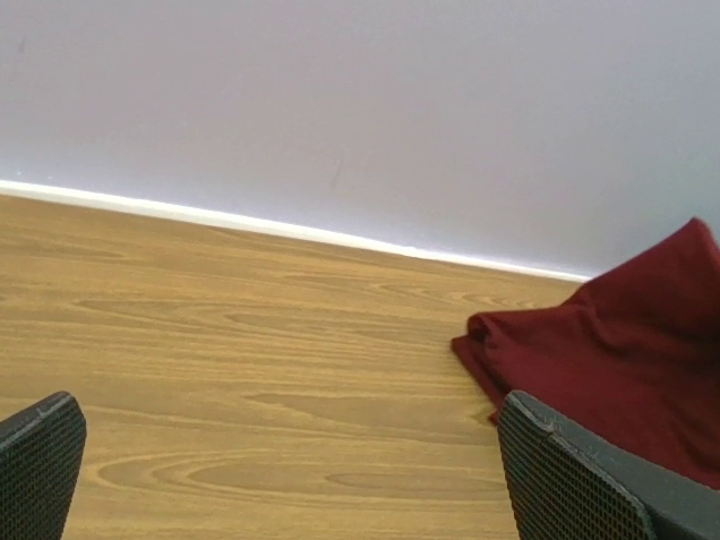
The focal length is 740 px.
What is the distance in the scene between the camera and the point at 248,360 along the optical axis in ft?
1.888

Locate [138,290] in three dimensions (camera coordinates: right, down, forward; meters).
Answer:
(-0.185, 0.017, 0.603)

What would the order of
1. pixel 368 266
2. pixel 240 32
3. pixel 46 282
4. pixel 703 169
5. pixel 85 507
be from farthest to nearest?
pixel 703 169
pixel 368 266
pixel 240 32
pixel 46 282
pixel 85 507

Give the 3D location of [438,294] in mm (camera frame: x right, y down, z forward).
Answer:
(78, 26, 749)

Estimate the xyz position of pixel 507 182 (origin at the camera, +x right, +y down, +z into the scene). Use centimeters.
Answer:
(15.5, -9.1, 79.9)

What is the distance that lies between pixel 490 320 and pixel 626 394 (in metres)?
0.135

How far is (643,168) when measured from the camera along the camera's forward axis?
2.710ft

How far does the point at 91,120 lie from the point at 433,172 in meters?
0.338

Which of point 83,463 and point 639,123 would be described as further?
point 639,123

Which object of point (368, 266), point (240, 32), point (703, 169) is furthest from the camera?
point (703, 169)

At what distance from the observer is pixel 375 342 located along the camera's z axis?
65.0 cm

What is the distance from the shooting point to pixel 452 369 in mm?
654

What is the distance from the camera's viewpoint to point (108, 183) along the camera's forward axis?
69.9cm

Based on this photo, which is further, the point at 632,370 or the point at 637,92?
the point at 637,92

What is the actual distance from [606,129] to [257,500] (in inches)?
21.26

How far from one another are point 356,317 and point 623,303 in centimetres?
23.0

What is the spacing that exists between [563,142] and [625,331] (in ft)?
0.915

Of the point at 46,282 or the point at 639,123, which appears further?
the point at 639,123

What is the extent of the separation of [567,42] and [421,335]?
0.311m

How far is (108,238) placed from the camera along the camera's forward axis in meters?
0.649

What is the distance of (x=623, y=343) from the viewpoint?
0.571 m

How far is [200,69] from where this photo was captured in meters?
0.658

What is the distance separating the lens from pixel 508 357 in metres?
0.637
